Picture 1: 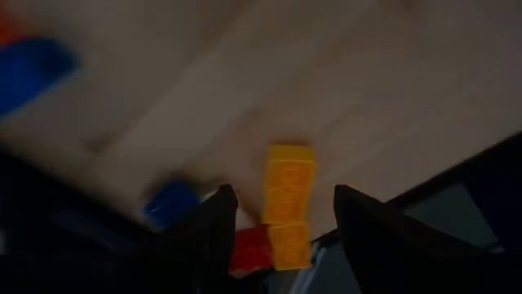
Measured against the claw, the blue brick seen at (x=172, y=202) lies left.
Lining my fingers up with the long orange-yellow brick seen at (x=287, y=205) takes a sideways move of 0.9 cm right.
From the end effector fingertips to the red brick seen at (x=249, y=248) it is 14.7 cm.
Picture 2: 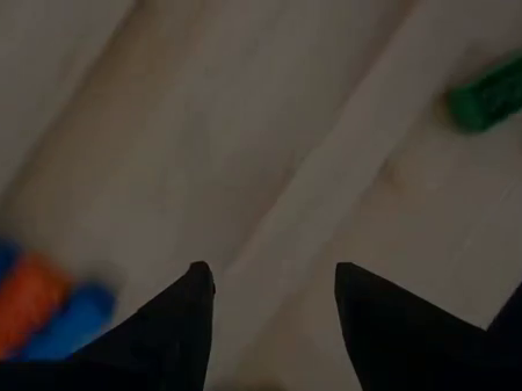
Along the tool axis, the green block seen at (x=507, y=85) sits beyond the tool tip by 15.4 cm.
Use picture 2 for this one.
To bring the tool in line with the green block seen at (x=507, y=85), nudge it right.
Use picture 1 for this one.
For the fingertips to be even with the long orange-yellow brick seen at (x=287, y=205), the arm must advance 8.2 cm.
